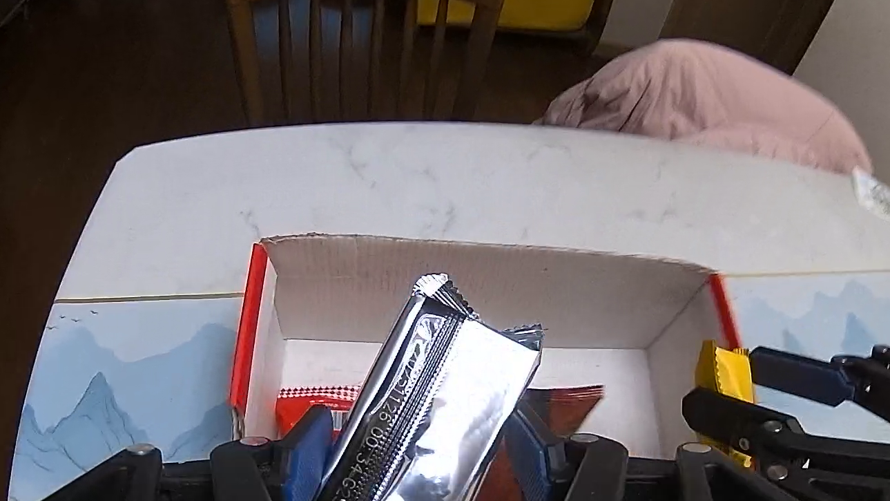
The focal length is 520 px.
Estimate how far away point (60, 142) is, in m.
1.441
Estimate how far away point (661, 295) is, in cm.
31.3
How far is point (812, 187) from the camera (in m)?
0.537
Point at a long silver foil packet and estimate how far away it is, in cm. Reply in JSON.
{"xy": [445, 381], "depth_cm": 14.3}
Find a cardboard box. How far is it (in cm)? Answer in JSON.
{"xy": [625, 322], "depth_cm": 34.1}
